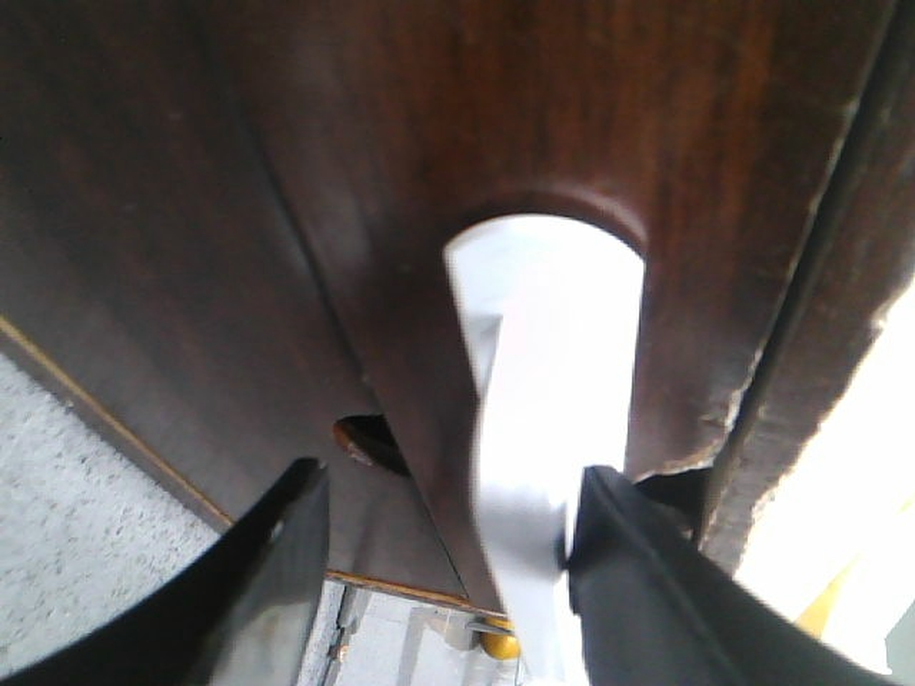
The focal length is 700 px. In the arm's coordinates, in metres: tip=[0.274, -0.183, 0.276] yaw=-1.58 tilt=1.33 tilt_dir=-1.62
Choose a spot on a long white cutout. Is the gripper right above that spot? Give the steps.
Long white cutout: at (545, 285)
Going straight down, the gripper lands at: (455, 514)
Error right in the image ≈ 0.015 m
Error up in the image ≈ 0.036 m
Image right, in the arm's axes = (cos(yaw), sin(yaw)) = (cos(-1.58), sin(-1.58)) = (-0.009, -1.000)
Image up, in the arm's axes = (-sin(yaw), cos(yaw)) = (1.000, -0.009)
Move = error right × image right + error up × image up = 0.015 × (-0.009, -1.000) + 0.036 × (1.000, -0.009) = (0.036, -0.015) m
Target = tip + move = (0.274, -0.183) + (0.036, -0.015) = (0.310, -0.198) m
Distance to move = √(0.036² + (-0.015)²) = 0.039 m
Lined up (within 0.02 m)? 0.039 ≥ 0.02, so no
